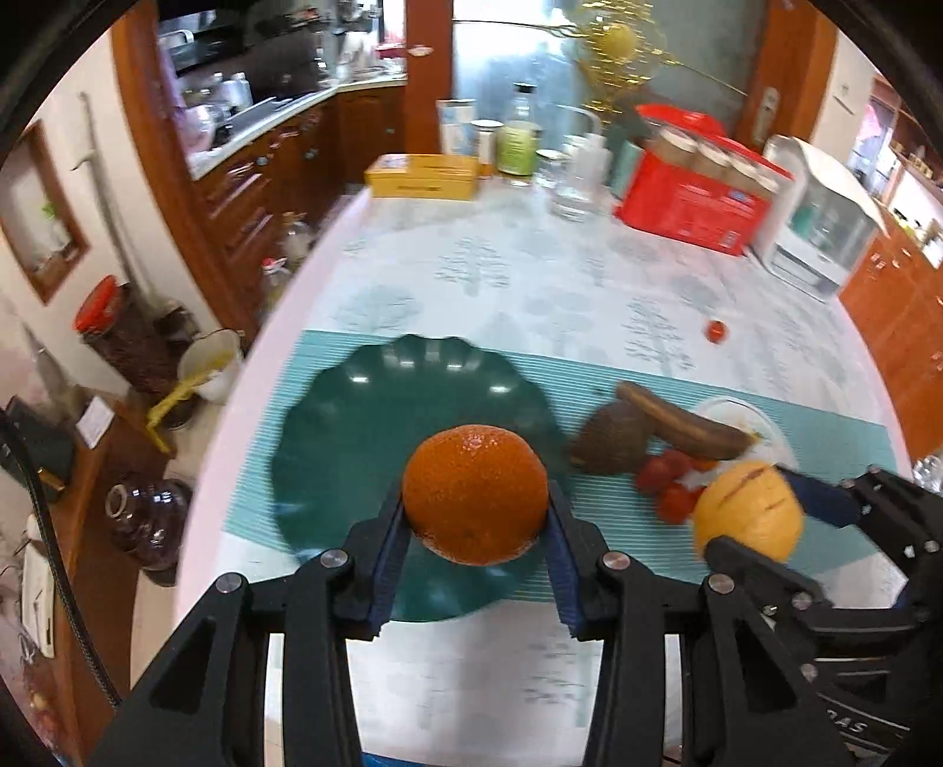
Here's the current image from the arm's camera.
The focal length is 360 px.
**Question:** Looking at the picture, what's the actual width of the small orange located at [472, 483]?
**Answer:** I'd put it at 0.043 m.

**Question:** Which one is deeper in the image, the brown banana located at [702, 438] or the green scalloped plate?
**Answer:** The green scalloped plate, it's more distant.

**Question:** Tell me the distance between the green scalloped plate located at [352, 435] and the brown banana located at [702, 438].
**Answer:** That's roughly 0.291 m.

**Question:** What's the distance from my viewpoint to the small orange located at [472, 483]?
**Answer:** 0.096 m from the camera.

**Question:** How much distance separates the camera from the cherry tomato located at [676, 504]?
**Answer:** The depth is 0.255 m.

